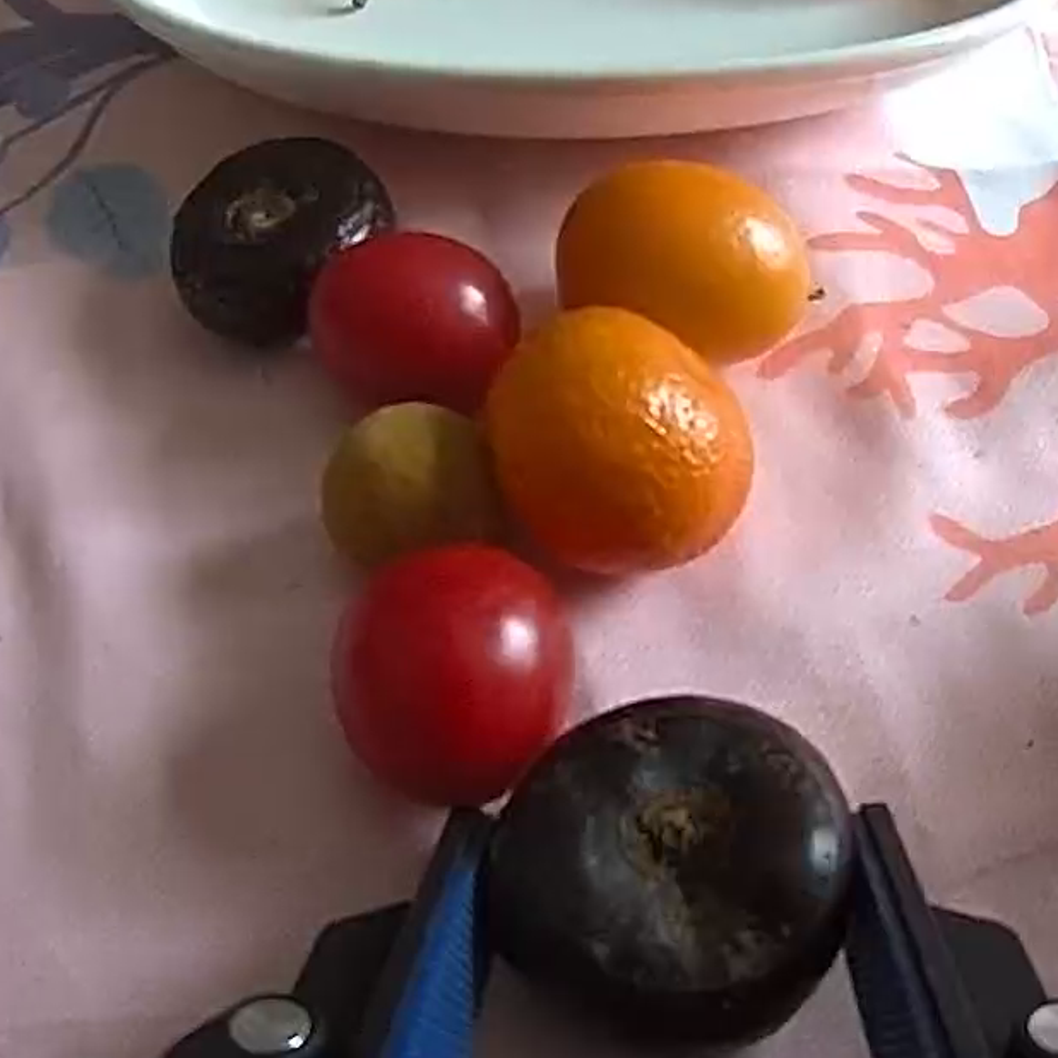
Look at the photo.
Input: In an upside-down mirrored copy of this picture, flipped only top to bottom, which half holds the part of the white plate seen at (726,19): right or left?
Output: Right
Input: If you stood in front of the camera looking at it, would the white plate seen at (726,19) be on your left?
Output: Yes
